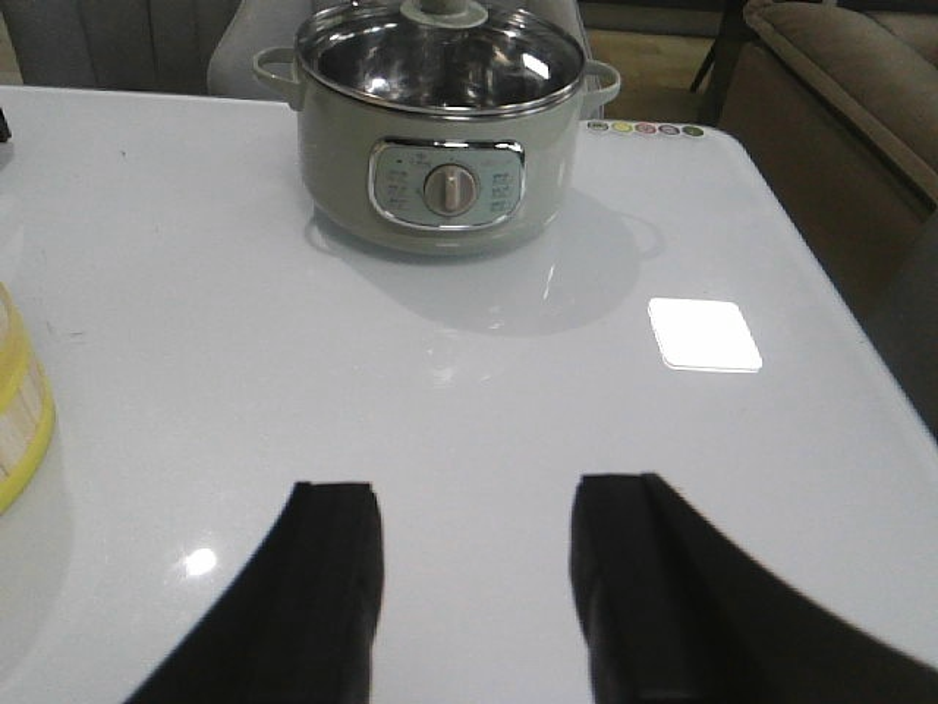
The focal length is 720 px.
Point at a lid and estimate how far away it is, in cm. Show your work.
Pixel: (506, 62)
Opposite edges: (296, 50), (582, 67)
Size in pixels = sqrt((582 - 296)^2 + (67 - 50)^2) = 287 px
Physical size: about 23.2 cm
Distance from the camera = focal length * physical size / size in pixels = 720 * 23.2 / 287 = 58.2 cm
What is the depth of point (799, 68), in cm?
139.8
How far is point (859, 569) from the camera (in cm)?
43.0
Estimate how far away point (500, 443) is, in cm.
47.6
